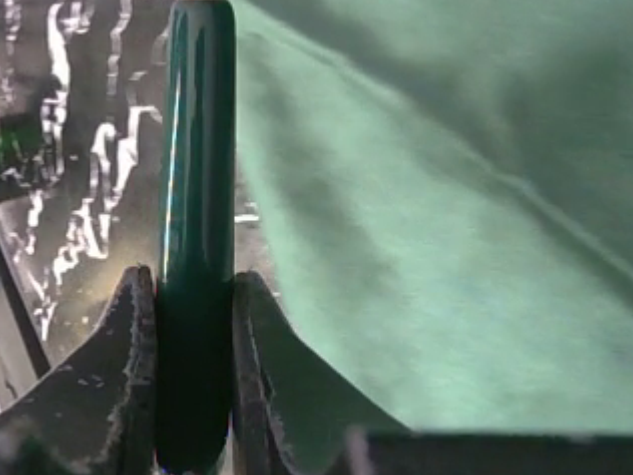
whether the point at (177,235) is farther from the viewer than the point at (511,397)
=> no
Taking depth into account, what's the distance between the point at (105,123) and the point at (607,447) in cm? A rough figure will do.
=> 27 cm
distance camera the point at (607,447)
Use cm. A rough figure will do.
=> 3 cm
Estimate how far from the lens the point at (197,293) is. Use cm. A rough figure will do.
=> 12 cm
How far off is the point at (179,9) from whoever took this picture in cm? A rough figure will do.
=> 12 cm
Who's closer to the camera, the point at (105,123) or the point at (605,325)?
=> the point at (605,325)
